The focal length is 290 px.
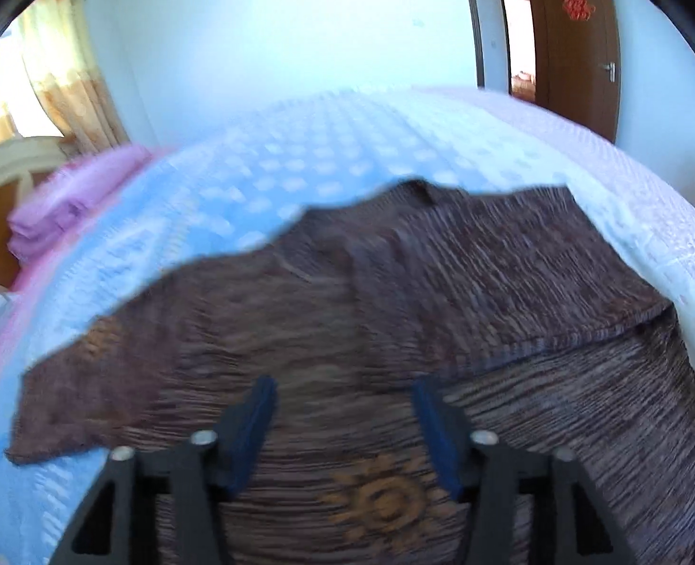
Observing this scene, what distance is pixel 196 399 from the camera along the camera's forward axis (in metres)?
0.153

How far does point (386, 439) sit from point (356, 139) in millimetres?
467

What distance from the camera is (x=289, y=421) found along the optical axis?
0.141 meters

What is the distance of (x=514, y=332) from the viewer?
0.151 m

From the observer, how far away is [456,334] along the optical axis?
0.160 metres

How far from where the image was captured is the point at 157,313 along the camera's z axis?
21.0 centimetres

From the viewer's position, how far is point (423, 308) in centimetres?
17.6

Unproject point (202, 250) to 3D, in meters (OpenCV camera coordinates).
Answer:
(-0.157, -0.038, 0.287)

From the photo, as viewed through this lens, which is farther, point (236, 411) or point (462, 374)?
point (462, 374)

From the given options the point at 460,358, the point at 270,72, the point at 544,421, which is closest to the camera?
the point at 544,421

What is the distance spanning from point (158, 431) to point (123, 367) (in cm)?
8.0

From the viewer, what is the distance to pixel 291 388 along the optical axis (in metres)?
0.155

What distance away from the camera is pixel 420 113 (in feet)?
1.872

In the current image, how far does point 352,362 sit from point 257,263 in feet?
0.439

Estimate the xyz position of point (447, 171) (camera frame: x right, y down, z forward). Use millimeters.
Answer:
(121, -136, 321)

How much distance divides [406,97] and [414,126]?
0.407 metres

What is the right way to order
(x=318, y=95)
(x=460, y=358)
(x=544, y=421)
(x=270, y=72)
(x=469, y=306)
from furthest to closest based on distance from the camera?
(x=270, y=72) → (x=318, y=95) → (x=469, y=306) → (x=460, y=358) → (x=544, y=421)

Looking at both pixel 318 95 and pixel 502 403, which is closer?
pixel 502 403

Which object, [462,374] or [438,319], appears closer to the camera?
[462,374]

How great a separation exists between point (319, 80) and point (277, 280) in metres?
2.056

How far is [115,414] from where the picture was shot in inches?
5.76

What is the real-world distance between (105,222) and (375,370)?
655 millimetres

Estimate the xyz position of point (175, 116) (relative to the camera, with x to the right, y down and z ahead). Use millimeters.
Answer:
(-1283, -1294, 1655)
